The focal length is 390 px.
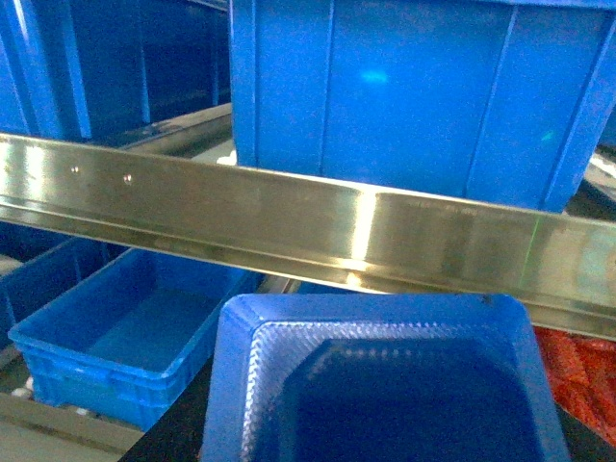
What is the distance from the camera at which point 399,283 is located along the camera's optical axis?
333 mm

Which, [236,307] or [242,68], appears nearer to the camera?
[236,307]

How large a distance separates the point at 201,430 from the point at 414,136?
1.019 ft

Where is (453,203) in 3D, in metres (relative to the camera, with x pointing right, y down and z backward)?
(0.102, -0.028, -0.288)

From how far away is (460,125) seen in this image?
0.322 meters

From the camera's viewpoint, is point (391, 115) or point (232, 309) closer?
point (232, 309)

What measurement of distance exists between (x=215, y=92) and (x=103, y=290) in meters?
0.500

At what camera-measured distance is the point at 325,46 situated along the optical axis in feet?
1.035

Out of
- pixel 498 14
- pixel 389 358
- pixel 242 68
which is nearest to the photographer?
pixel 389 358

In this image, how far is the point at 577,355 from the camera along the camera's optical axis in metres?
0.788

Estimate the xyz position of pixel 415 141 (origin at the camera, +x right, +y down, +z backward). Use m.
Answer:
(0.085, -0.086, -0.335)

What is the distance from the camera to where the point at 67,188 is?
0.379 metres

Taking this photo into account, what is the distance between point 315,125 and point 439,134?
107mm

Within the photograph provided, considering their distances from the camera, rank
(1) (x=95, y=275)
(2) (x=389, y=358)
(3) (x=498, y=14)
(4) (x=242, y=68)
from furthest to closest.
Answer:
1. (1) (x=95, y=275)
2. (4) (x=242, y=68)
3. (3) (x=498, y=14)
4. (2) (x=389, y=358)

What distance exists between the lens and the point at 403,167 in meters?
0.347

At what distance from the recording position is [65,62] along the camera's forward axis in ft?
1.219

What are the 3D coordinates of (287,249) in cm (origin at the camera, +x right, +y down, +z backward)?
(-2.6, 0.7, -35.0)

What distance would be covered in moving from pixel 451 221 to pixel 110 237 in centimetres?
32.4

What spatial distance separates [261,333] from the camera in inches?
2.97

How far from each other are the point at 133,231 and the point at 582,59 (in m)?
0.412

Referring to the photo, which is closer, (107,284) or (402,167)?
(402,167)

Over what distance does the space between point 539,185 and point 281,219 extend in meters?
0.225

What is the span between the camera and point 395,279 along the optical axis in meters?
0.333
